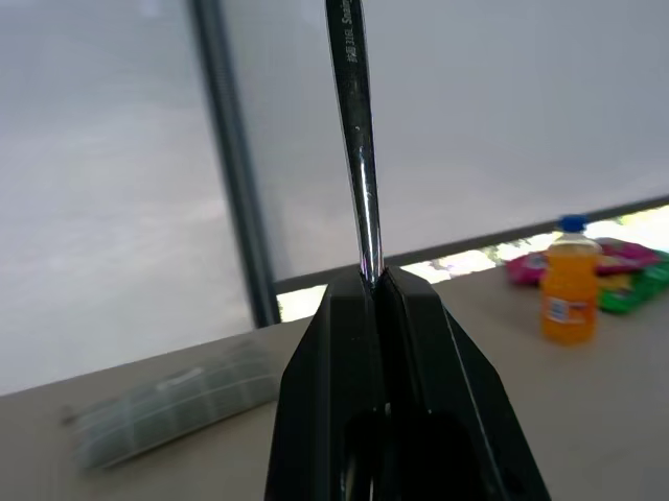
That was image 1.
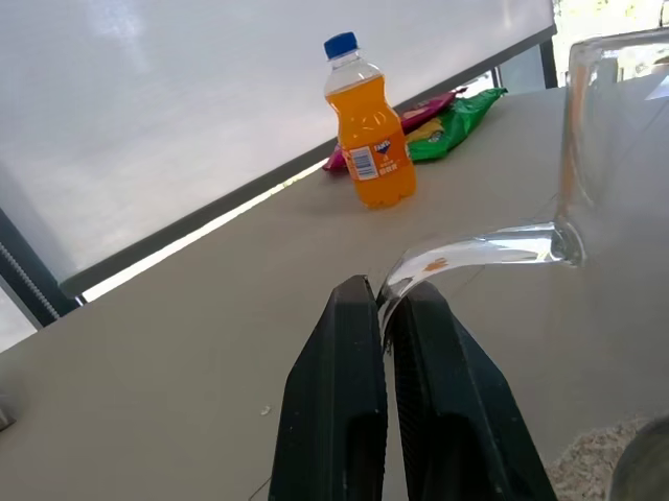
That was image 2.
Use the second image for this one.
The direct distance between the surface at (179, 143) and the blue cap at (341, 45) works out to 39.4 cm.
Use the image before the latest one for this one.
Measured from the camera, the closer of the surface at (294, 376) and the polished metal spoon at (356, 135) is the surface at (294, 376).
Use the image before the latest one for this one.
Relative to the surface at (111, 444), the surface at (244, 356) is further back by 13.6 cm.
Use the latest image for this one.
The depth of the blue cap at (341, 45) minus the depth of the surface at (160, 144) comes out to -28.2 cm.
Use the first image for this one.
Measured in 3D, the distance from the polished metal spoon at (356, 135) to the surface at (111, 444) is 43.3 cm.
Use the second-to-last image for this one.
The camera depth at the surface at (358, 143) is 8.6 cm.
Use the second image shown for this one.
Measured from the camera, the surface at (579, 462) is 13.3 cm away.
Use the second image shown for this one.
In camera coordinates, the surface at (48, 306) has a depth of 58.3 cm.
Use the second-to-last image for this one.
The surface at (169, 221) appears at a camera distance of 74.9 cm.
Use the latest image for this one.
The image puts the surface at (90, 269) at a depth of 61.0 cm.
